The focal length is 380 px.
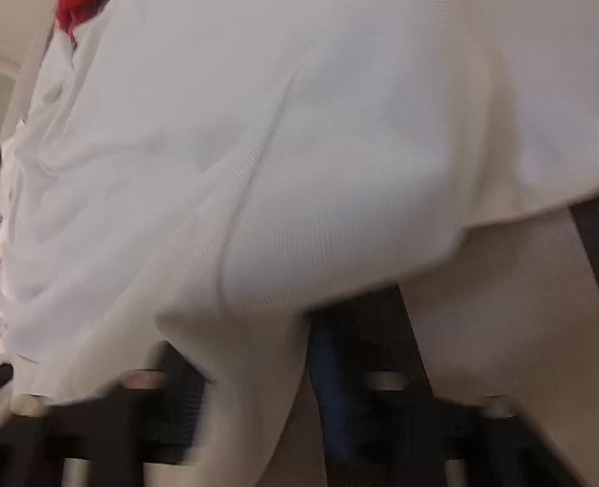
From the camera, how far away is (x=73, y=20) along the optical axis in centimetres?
42.6

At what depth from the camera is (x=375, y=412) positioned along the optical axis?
80mm

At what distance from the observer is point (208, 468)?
4.61 inches

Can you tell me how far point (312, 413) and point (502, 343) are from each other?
73 mm

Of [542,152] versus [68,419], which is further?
[542,152]

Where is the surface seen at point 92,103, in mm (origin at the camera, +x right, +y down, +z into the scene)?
(-191, -127, 298)

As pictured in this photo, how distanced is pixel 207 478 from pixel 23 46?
9.163ft

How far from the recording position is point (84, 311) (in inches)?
9.13

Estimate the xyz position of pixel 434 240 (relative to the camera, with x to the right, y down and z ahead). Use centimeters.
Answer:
(4.4, 0.0, 11.9)

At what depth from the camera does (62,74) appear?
14.51 inches

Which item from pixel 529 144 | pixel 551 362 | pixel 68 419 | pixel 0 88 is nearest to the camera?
pixel 68 419

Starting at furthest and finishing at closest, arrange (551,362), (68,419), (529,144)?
(529,144) → (551,362) → (68,419)

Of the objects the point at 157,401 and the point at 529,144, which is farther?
the point at 529,144

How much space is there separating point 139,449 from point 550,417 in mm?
110

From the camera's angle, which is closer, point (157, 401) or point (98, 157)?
point (157, 401)

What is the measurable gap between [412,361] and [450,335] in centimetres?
1.5

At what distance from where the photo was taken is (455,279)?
11.4 cm

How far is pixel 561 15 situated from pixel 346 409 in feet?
0.478

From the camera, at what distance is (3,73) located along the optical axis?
1.866 meters

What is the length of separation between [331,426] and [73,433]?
0.058 meters

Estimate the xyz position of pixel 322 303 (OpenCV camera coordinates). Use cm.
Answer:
(0.8, 2.0, 12.4)

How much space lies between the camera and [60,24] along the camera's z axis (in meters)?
0.436

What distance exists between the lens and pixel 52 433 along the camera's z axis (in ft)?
0.205
